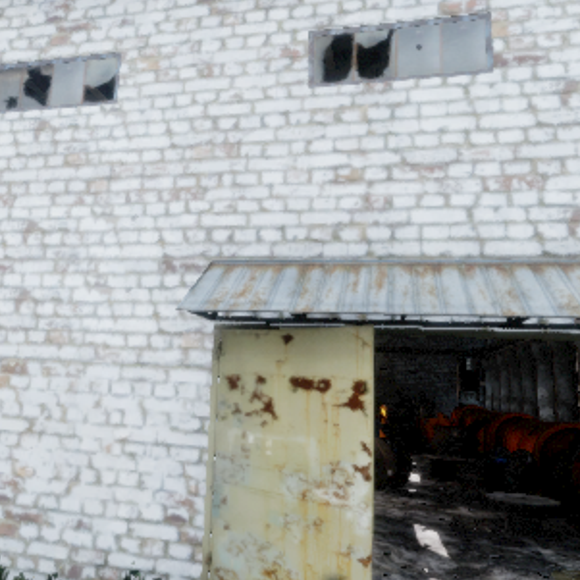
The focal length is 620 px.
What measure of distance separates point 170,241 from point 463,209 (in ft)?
15.5

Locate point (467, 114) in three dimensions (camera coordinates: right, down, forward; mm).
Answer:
(2697, -2768, 9941)

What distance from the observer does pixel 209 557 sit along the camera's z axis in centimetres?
945

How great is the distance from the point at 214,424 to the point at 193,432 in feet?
1.23

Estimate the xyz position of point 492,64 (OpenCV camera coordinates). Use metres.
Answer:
(3.11, -3.58, 10.03)

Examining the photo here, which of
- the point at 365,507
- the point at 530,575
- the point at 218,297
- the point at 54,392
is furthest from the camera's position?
the point at 530,575

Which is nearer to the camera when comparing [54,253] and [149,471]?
[149,471]

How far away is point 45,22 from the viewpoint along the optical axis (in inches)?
453

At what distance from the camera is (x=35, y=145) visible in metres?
11.1

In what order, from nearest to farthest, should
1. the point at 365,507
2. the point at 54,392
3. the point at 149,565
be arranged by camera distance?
the point at 365,507 < the point at 149,565 < the point at 54,392

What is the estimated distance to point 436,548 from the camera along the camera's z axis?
526 inches

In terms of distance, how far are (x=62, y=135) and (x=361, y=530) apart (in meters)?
8.39

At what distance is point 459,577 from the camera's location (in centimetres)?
1189

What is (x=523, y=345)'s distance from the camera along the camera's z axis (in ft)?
144

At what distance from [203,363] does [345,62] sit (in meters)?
9.10

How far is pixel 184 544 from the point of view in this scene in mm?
9589

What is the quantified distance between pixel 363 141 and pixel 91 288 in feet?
17.2

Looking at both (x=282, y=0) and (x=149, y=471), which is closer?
(x=149, y=471)

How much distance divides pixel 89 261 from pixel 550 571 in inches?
395

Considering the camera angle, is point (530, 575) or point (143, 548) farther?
point (530, 575)

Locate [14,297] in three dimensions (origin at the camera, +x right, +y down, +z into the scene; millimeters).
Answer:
(-5040, 128, 10678)

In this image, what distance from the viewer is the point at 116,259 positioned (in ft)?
34.4

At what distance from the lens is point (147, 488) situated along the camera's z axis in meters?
9.80
